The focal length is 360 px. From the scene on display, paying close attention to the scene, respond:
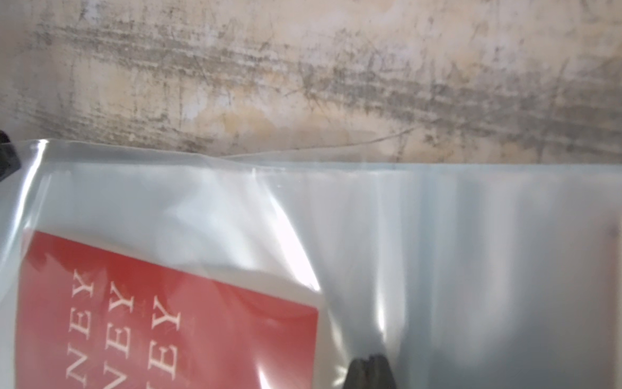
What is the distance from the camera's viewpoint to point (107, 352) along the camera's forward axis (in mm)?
132

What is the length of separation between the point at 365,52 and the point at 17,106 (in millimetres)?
175

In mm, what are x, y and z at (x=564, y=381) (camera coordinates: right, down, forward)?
(54, 37, 69)

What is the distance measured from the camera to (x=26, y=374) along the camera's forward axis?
158 mm

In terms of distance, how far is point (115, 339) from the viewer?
13.0 cm

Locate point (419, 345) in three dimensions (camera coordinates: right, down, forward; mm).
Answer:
(27, 35, 85)

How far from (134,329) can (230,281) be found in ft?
0.13

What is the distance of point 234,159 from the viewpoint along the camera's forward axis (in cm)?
12.4

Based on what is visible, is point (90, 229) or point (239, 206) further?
point (90, 229)

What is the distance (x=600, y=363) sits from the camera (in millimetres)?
65

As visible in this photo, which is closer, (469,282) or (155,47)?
(469,282)

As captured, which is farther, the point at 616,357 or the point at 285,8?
the point at 285,8

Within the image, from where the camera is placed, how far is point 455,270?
0.08 metres

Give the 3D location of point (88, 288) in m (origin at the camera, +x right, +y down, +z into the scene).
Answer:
(-0.075, 0.030, 0.139)

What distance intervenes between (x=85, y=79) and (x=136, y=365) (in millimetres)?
112

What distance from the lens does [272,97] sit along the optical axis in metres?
0.12

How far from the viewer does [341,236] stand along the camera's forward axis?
0.312 feet

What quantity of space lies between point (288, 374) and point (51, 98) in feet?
0.52

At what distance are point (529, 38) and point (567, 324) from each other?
0.06 meters

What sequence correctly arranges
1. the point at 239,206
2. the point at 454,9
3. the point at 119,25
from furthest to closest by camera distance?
the point at 119,25 > the point at 239,206 > the point at 454,9

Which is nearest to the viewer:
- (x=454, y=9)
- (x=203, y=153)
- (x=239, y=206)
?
(x=454, y=9)

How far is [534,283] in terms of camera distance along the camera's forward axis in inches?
2.84

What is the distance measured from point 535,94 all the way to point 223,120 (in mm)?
99
